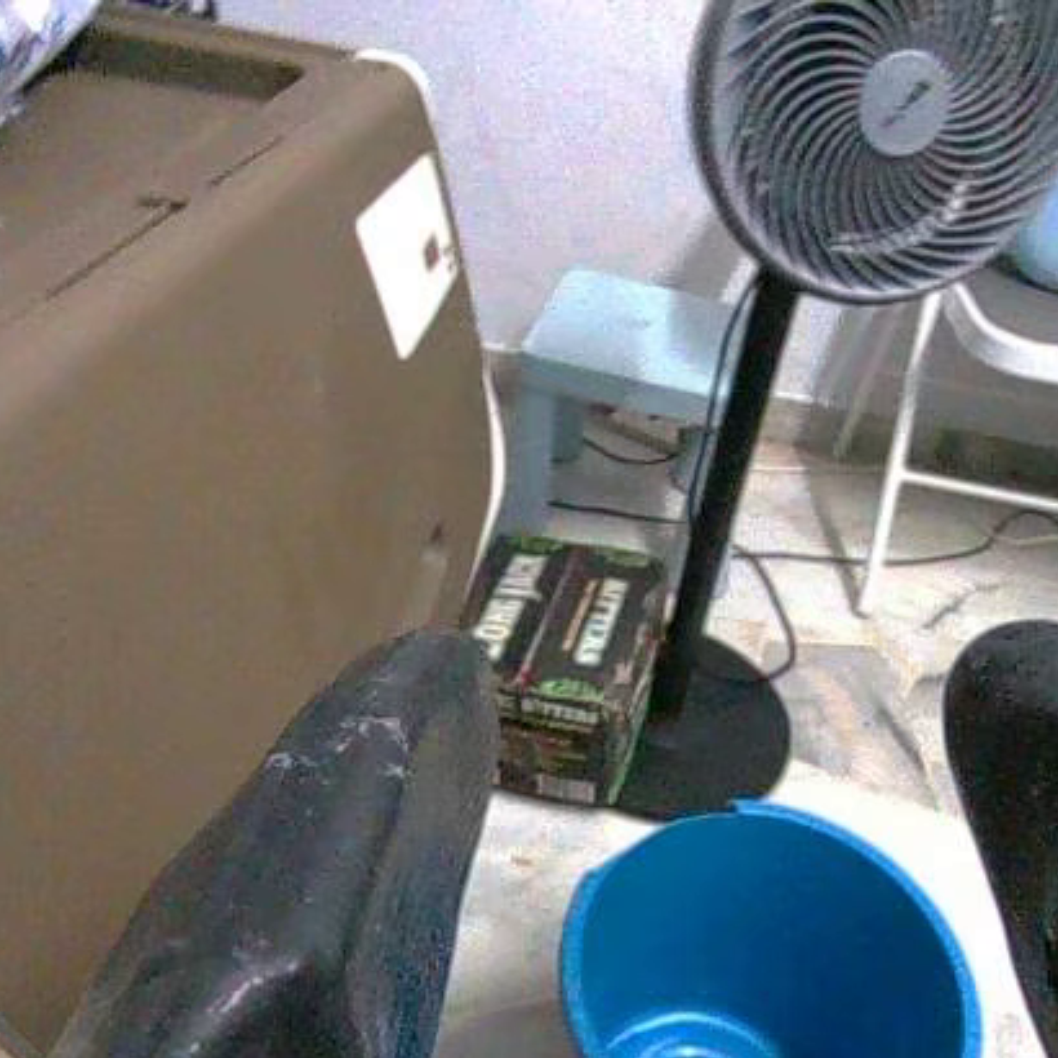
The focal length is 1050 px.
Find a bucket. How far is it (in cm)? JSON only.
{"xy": [767, 992], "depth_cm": 87.6}
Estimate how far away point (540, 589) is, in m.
1.064
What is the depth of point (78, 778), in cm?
21.0
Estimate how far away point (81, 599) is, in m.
0.213
